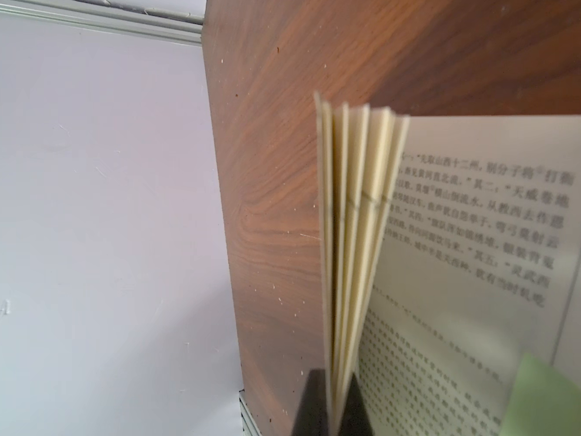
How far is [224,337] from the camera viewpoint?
64.3 cm

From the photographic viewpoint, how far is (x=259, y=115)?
33.4cm

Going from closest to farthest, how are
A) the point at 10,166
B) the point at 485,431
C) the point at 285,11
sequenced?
the point at 485,431
the point at 285,11
the point at 10,166

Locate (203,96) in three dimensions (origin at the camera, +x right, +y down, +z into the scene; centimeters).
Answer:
(-18.6, -24.8, 65.3)

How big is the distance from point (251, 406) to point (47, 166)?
53.1 cm

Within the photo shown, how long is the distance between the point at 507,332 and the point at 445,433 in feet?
0.197

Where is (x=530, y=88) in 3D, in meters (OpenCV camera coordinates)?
(0.076, -0.038, 0.085)

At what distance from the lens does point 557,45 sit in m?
0.079

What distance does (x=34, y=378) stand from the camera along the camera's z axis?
0.533 m

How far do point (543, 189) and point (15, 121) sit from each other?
724mm

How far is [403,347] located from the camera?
0.480ft

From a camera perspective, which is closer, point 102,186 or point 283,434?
point 283,434

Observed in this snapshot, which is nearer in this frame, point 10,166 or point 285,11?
point 285,11

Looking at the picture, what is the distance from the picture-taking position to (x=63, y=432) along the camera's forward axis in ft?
1.790

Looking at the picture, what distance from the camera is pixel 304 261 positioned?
0.259 m

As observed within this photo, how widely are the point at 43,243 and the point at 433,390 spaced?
63.8cm

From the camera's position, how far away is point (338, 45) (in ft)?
0.591
